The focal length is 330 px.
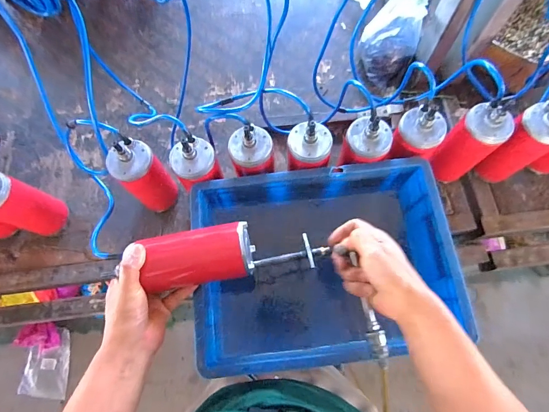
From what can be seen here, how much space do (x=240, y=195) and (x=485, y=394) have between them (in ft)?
1.448

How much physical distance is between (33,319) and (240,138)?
528mm

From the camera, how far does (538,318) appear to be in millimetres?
1298

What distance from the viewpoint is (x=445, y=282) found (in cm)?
50.9

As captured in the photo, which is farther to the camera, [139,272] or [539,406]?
[539,406]

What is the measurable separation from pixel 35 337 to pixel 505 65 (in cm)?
172.9

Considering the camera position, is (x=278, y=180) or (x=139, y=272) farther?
(x=278, y=180)

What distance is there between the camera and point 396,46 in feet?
2.345

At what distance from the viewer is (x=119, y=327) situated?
40.4 centimetres

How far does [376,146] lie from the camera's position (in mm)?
528

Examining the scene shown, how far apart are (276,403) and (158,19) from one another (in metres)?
0.889

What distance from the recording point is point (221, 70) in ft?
2.610

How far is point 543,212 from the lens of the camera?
2.168 ft

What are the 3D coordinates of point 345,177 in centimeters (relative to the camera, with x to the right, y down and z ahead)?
(12.0, -4.9, 55.2)

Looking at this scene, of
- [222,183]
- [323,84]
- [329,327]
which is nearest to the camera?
[222,183]

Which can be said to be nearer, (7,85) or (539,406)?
(7,85)

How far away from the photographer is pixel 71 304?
632 millimetres

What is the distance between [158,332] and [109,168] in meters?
0.275

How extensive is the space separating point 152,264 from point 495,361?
54.07 inches

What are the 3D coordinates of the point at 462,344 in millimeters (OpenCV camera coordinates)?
(206, 152, 357)

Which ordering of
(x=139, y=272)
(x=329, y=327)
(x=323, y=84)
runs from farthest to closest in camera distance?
(x=323, y=84)
(x=329, y=327)
(x=139, y=272)

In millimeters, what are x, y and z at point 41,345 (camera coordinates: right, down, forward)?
(-907, 543, 1270)

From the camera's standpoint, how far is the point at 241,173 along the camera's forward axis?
58.5 cm
